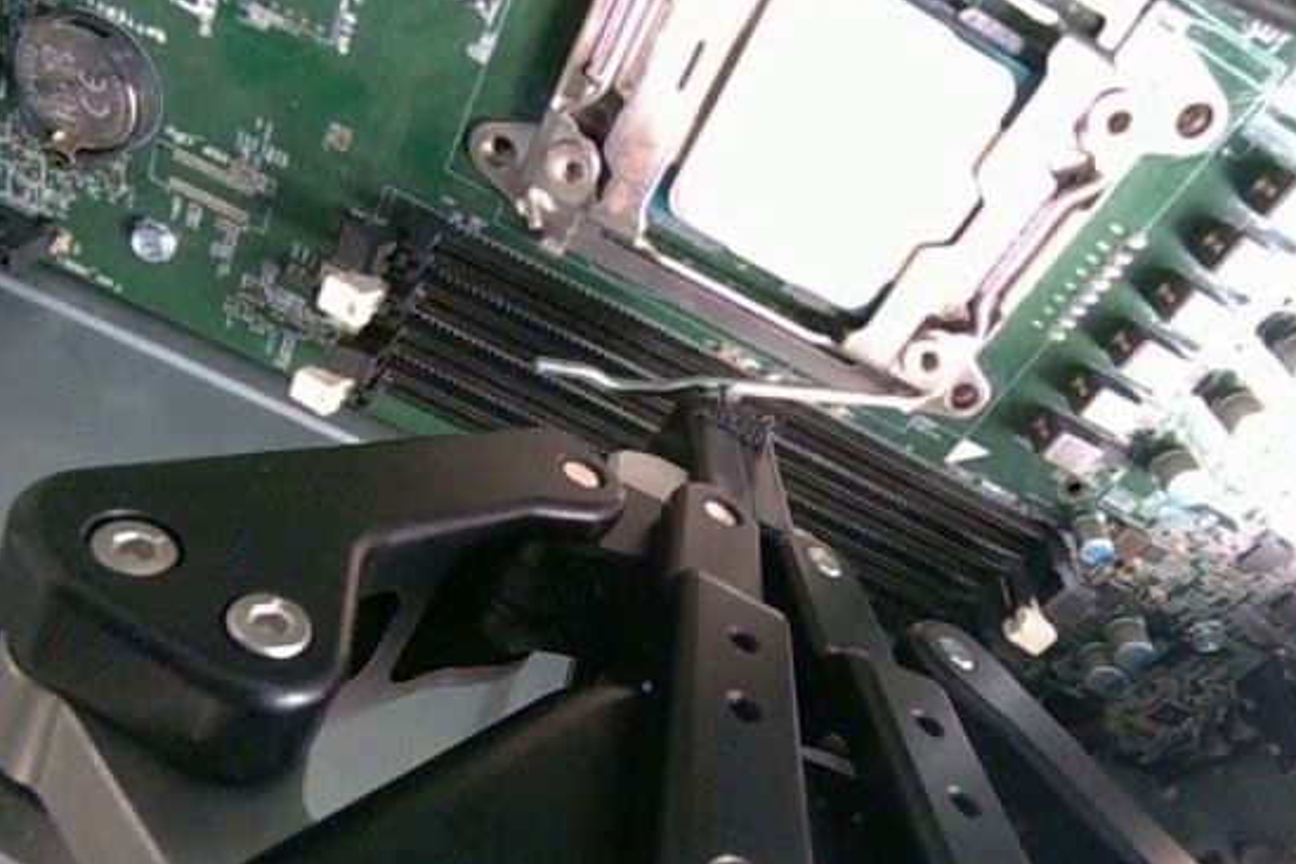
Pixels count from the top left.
Query: Would a gripper nudging the cpu cover at (1103, 119) straight to the image's closest side edge push it left or right?
A: left
B: right
Result: B
Query: Ignoring the half of the frame that the part of the cpu cover at (1103, 119) is in, which half remains to look at, left or right?
A: left
B: right
Result: A
Query: Suppose a toy car drives from the coin battery at (81, 79) straight to the photo's right side. Does it have to cross the middle of the photo?
A: no
B: yes
Result: B
Query: Would a gripper entering from the right border of the photo reach the coin battery at (81, 79) sooner than one entering from the left border?
A: yes
B: no
Result: B
